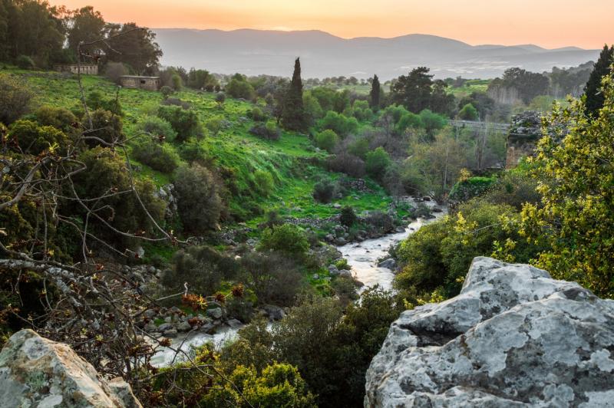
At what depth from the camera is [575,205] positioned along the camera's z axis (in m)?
7.96

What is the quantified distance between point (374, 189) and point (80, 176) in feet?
102

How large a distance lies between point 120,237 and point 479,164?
37489mm

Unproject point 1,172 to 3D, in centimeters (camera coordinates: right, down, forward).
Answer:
(-264, -28, 412)

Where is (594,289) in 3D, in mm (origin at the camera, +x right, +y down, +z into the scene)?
(4567, 1360, 7547)

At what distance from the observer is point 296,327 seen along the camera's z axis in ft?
41.6

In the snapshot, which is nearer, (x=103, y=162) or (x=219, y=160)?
(x=103, y=162)

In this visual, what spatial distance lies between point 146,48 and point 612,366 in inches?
3074

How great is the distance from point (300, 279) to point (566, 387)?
68.6 ft

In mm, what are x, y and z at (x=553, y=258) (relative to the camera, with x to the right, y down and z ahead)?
(4142, 921, 7973)

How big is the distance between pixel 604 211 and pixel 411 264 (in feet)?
44.6

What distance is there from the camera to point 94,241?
22.3 meters

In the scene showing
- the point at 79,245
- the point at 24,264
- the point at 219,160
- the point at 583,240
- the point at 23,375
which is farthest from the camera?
the point at 219,160

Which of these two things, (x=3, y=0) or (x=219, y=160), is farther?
(x=3, y=0)

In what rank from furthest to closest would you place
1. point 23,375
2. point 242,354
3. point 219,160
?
point 219,160
point 242,354
point 23,375

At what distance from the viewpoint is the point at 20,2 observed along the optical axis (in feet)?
189

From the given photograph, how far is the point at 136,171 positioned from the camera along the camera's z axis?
1167 inches

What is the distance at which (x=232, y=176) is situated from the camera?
3828 centimetres

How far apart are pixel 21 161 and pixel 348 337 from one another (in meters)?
10.1

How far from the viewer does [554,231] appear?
8523 millimetres

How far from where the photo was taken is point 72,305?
3.98 metres

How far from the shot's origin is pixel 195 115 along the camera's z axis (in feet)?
132

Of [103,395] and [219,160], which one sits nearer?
[103,395]
